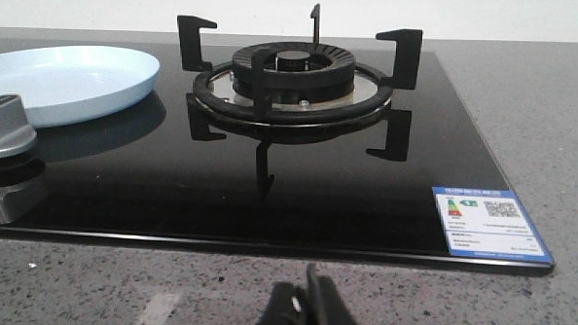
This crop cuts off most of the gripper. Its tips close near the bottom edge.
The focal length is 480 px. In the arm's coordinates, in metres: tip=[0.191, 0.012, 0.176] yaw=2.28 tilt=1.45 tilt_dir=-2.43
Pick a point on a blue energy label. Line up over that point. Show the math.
Blue energy label: at (488, 223)
Where the gripper would land: below the picture
Gap right in the picture: about 0.096 m
Gap up in the picture: about 0.127 m
Picture right, in the arm's axes = (cos(yaw), sin(yaw)) = (cos(2.28), sin(2.28)) = (-0.651, 0.759)
Picture up, in the arm's axes = (-sin(yaw), cos(yaw)) = (-0.759, -0.651)
Move = gap right * picture right + gap up * picture up = 0.096 * (-0.651, 0.759) + 0.127 * (-0.759, -0.651) = (-0.159, -0.010) m
Target = tip + move = (0.191, 0.012) + (-0.159, -0.010) = (0.032, 0.002) m
Length of the move = sqrt((-0.159)^2 + (-0.010)^2) = 0.159 m
Lined up already (within 0.02 m)? 0.159 >= 0.02, so no
